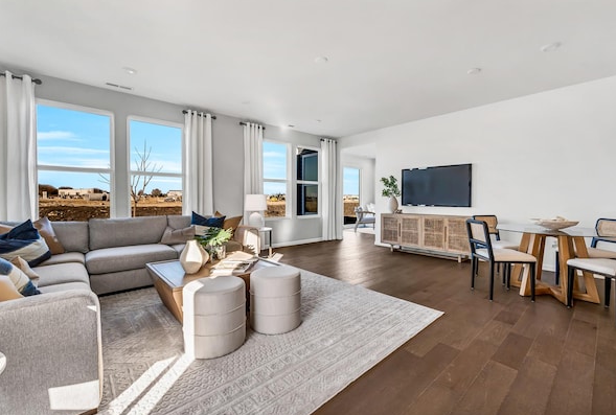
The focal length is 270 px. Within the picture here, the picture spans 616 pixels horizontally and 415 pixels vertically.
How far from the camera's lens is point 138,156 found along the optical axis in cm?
441

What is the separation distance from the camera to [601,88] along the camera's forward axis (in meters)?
3.36

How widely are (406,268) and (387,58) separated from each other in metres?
2.92

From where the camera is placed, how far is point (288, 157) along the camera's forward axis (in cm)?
631

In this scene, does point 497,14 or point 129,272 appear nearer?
point 497,14

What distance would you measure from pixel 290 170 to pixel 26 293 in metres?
5.08

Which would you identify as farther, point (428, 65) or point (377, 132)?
point (377, 132)

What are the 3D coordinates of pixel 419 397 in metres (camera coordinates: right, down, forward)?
(0.61, 1.04, 1.49)

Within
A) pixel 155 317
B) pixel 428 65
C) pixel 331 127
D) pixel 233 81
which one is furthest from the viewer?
pixel 331 127

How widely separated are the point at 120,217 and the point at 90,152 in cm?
104

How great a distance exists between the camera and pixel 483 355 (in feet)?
6.06

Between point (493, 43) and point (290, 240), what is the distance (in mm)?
4971

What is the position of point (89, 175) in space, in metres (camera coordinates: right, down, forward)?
(-3.17, -0.47, 4.06)

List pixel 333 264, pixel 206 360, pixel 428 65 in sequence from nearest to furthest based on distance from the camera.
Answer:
pixel 206 360 < pixel 428 65 < pixel 333 264

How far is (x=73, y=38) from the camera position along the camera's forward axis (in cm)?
270

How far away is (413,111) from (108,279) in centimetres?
507

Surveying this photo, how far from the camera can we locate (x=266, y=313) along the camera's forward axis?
215 centimetres

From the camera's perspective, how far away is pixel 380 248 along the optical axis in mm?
5855

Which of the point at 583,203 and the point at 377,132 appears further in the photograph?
the point at 377,132

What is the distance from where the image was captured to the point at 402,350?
1.94 metres

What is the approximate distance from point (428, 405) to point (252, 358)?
1.09 meters

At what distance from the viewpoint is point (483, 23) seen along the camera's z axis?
2.28 metres

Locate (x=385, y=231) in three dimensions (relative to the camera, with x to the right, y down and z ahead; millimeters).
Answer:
(1616, 496, 5619)
